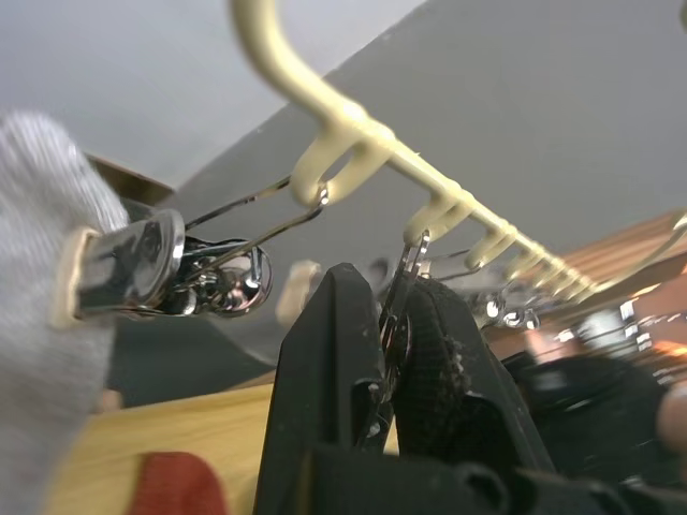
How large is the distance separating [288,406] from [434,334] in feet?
0.088

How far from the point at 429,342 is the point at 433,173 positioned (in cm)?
4.5

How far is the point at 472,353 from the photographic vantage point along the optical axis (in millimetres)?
68

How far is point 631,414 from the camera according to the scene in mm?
859

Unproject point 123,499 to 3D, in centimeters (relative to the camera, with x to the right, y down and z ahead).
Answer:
(-12.7, 14.1, 24.7)

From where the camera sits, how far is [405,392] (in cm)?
7.3

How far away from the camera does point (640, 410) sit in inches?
33.70

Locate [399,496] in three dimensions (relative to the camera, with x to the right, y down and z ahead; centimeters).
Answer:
(0.7, 2.6, 4.6)

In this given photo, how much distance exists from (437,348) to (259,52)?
71 mm

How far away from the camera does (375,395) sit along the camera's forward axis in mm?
62

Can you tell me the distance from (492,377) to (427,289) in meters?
0.021

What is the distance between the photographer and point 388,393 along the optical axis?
0.072 metres

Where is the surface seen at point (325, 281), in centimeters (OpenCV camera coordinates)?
(-0.3, 0.4, 8.3)

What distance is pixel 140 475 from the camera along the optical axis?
0.875 ft

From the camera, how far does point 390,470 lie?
0.159ft

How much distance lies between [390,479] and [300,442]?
16mm

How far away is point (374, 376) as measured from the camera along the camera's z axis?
6.3 centimetres
